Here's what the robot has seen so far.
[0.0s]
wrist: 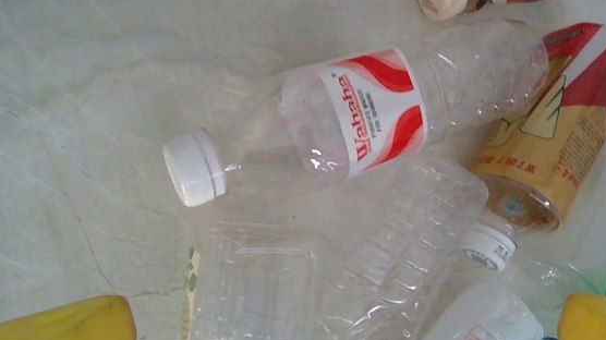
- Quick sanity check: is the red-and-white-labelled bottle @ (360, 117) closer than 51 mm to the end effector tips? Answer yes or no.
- no
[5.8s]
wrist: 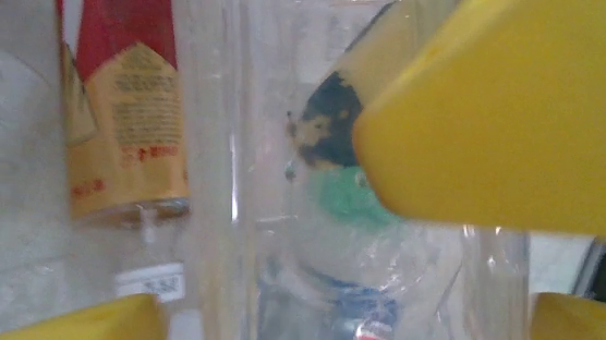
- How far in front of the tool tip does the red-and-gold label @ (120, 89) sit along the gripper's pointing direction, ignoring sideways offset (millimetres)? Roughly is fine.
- Close to 125 mm.
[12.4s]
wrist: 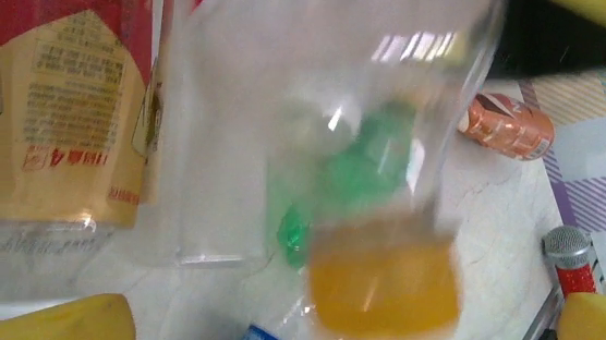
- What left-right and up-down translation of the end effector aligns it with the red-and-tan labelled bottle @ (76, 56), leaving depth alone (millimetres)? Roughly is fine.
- You'd go 99 mm left and 37 mm up.
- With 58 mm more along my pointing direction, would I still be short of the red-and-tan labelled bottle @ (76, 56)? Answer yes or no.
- yes
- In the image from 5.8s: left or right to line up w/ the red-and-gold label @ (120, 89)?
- I'd say left.
